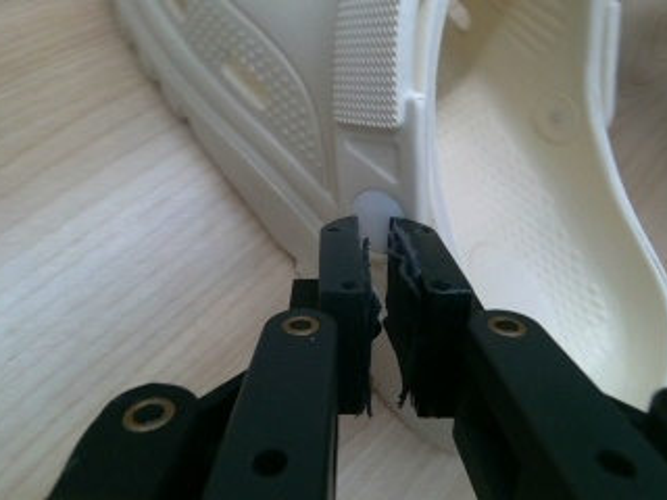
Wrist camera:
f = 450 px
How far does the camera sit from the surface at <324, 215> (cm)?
11.9 centimetres
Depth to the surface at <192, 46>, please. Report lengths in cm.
12.3 centimetres
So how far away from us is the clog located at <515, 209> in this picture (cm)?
15.6 centimetres
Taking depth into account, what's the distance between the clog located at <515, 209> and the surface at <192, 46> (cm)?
11.4 centimetres
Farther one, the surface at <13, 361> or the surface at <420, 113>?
the surface at <13, 361>
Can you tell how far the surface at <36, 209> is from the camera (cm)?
13.4 centimetres
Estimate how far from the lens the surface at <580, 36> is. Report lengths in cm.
12.4 centimetres
